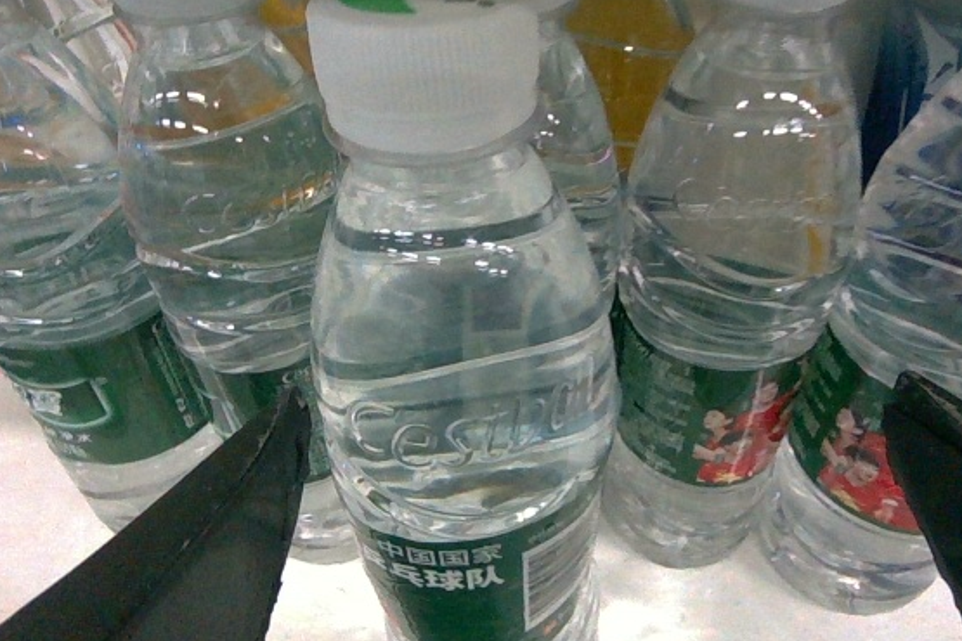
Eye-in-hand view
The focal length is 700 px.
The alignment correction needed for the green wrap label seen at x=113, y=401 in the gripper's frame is 139 millimetres left and 78 millimetres down.
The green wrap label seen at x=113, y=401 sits 180 millimetres from the gripper's fingertips.
